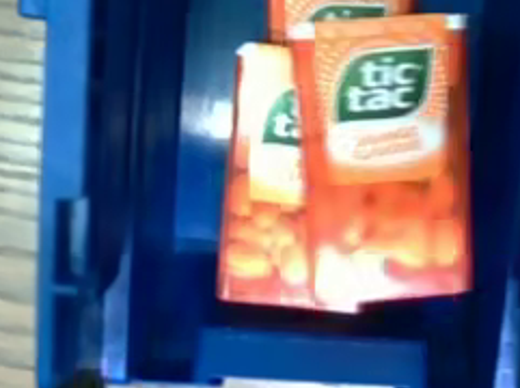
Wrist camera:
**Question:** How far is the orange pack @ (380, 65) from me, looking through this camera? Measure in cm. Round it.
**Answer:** 16 cm

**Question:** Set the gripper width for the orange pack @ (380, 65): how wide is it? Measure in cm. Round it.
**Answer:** 4 cm

